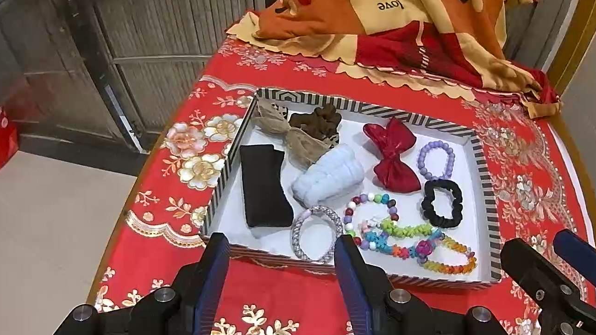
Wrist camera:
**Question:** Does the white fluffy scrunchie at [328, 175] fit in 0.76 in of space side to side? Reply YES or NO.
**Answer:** NO

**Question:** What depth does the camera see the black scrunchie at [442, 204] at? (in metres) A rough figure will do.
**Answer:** Approximately 0.32 m

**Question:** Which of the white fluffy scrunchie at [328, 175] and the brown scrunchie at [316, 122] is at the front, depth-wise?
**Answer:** The white fluffy scrunchie

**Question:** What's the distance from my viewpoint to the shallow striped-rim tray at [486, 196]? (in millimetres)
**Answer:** Approximately 298 mm

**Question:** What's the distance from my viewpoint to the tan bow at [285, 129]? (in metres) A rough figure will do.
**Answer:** Approximately 0.35 m

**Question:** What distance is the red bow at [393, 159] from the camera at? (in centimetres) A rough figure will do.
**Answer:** Approximately 34 cm

